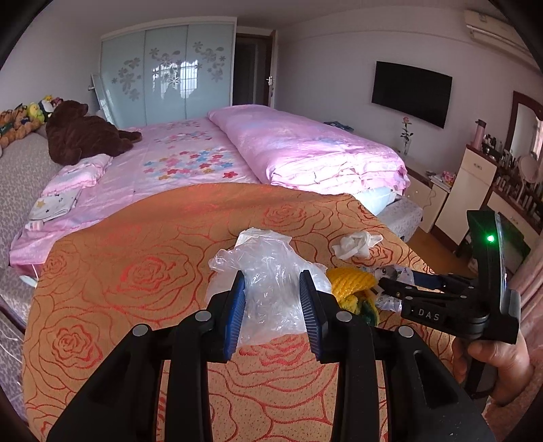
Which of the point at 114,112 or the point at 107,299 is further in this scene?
the point at 114,112

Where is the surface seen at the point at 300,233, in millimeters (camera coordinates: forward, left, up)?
(312, -44, -11)

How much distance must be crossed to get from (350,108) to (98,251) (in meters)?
2.835

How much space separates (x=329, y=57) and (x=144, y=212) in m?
3.193

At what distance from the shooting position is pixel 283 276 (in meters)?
0.119

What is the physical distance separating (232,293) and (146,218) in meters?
0.298

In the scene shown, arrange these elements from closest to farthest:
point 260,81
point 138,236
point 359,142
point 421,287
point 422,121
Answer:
point 421,287
point 138,236
point 359,142
point 422,121
point 260,81

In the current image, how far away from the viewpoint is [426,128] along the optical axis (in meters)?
1.411

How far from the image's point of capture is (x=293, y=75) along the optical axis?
308.1cm

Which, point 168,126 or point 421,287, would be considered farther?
point 168,126

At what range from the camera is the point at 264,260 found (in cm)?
12.1

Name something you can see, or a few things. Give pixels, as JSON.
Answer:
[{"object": "crumpled clear plastic bag", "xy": [272, 272]}]

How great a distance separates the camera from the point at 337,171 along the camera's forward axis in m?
0.744

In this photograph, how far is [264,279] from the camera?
4.52 inches

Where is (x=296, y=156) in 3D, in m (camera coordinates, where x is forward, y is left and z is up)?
(0.684, -0.085, 0.236)

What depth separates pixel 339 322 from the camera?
0.231 feet

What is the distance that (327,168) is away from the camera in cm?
71.8

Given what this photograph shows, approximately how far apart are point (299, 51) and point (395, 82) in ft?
6.859
